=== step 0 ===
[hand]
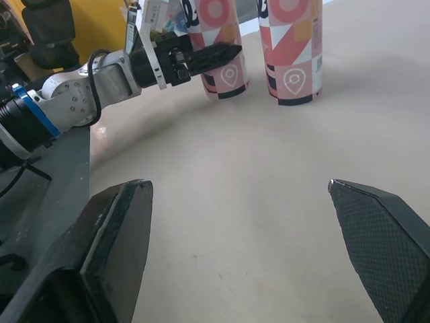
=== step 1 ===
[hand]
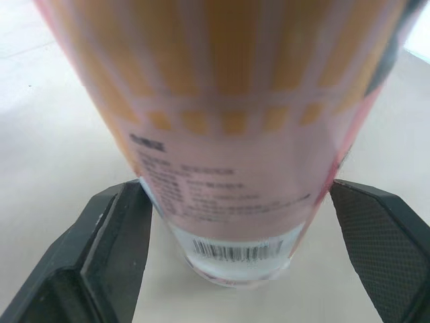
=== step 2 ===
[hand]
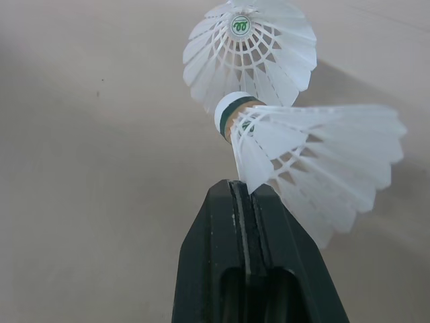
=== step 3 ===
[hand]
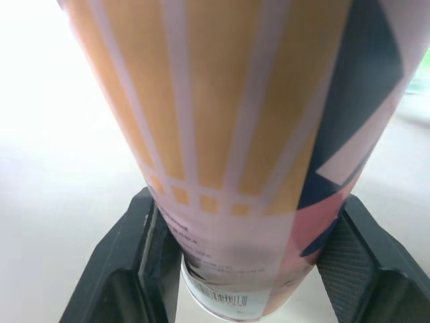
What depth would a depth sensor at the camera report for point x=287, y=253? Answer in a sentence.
Point x=287, y=253 has a depth from the camera of 6.0 cm.
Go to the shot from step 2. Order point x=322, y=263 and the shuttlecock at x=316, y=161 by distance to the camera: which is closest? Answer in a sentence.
Comparing how far point x=322, y=263 and the shuttlecock at x=316, y=161 are from the camera, the nearer is point x=322, y=263.
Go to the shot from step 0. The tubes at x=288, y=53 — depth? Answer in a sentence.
The tubes at x=288, y=53 lie at roughly 26.5 cm from the camera.
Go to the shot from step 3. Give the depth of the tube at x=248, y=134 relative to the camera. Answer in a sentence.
The tube at x=248, y=134 is at a depth of 5.0 cm.
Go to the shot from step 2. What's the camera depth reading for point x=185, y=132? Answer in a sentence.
The depth of point x=185, y=132 is 15.7 cm.
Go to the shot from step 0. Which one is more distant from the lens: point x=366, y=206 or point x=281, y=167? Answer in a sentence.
From the camera's viewpoint, the farther of point x=366, y=206 and point x=281, y=167 is point x=281, y=167.
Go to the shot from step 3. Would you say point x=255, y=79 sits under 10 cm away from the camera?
Yes
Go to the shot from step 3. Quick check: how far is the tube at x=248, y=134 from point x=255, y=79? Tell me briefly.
Straight-line distance, the tube at x=248, y=134 to point x=255, y=79: 1.1 cm.
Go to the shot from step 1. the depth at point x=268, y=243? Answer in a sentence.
The camera depth at point x=268, y=243 is 7.4 cm.
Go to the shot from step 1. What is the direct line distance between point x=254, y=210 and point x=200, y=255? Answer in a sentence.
The segment joining point x=254, y=210 and point x=200, y=255 has a length of 3.0 cm.
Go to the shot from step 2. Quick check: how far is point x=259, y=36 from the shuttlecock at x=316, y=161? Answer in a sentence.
As the crow flies, point x=259, y=36 to the shuttlecock at x=316, y=161 is 9.3 cm.
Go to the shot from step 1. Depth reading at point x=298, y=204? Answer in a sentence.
The camera sees point x=298, y=204 at a depth of 6.6 cm.
